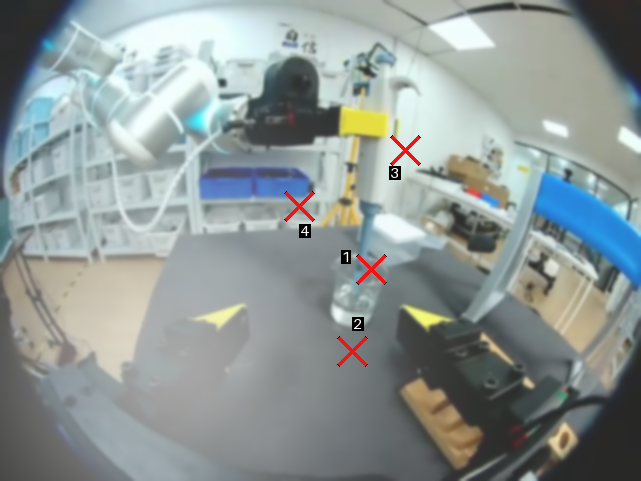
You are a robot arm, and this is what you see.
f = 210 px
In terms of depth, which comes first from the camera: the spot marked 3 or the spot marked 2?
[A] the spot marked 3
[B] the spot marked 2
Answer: B
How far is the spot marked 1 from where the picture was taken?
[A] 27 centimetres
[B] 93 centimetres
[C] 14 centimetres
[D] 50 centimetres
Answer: A
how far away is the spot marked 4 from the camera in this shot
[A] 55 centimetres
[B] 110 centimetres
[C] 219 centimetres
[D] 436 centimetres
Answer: C
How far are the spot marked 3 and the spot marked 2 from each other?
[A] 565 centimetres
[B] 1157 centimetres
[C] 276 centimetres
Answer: C
